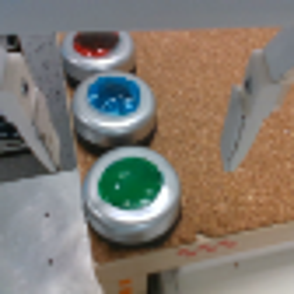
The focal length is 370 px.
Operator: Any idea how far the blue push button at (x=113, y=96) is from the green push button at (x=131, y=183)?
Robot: around 8.1 cm
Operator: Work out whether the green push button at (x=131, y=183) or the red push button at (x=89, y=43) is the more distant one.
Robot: the red push button
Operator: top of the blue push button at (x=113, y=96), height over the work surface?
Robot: around 4.4 cm
